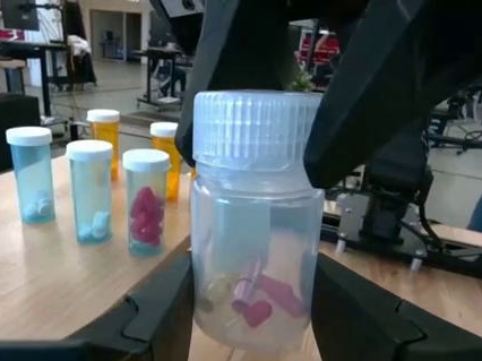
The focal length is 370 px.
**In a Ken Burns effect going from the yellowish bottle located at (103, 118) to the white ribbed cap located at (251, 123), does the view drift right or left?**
right

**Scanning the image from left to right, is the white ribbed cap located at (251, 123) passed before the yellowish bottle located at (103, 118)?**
no

